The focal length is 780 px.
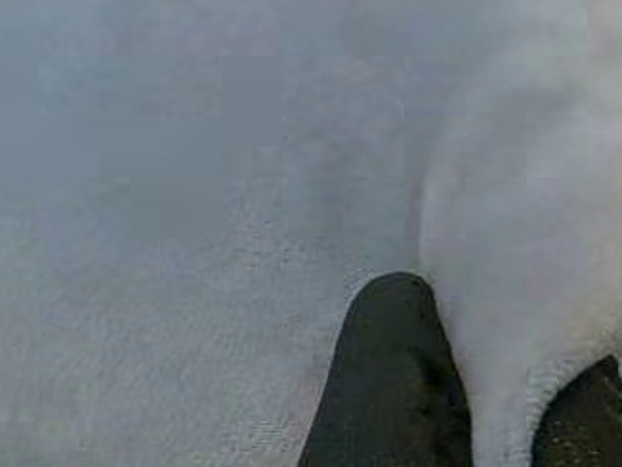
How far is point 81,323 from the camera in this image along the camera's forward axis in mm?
116

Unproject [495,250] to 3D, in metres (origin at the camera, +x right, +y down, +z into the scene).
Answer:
(0.020, 0.002, 0.082)

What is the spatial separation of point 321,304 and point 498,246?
31 millimetres

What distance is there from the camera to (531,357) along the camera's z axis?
6.9cm

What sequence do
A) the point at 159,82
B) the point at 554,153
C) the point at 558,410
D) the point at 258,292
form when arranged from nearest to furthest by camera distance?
the point at 558,410 < the point at 554,153 < the point at 258,292 < the point at 159,82

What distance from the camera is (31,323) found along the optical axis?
0.390ft

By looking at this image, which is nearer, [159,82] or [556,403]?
[556,403]

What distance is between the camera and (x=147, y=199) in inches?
5.00

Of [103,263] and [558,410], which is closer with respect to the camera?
[558,410]

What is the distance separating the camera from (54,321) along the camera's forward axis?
0.12 meters

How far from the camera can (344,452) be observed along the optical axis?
65mm

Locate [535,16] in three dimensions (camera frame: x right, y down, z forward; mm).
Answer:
(35, -33, 118)

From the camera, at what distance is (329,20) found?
0.13m

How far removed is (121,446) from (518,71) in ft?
0.24

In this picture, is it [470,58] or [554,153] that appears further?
[470,58]

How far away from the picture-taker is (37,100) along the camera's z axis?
14.8cm

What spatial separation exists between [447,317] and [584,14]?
6.3 centimetres

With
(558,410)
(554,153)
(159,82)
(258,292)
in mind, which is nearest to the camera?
(558,410)

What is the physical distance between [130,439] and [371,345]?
0.04 metres

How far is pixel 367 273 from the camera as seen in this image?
0.11 metres

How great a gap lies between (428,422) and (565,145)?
4.2 cm

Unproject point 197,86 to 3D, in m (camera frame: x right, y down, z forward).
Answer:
(-0.019, -0.024, 0.135)

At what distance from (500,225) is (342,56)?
5.5 centimetres
